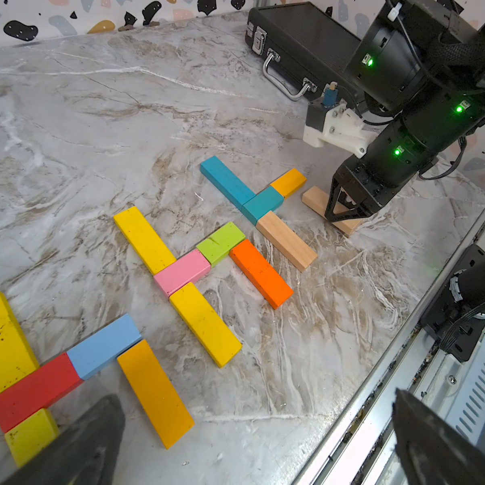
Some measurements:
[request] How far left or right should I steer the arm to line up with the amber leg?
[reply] 3.7 inches left
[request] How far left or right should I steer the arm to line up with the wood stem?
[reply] 1.6 inches right
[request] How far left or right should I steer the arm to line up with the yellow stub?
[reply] 7.2 inches left
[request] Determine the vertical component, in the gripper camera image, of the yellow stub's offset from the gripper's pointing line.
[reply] 5.3 inches down
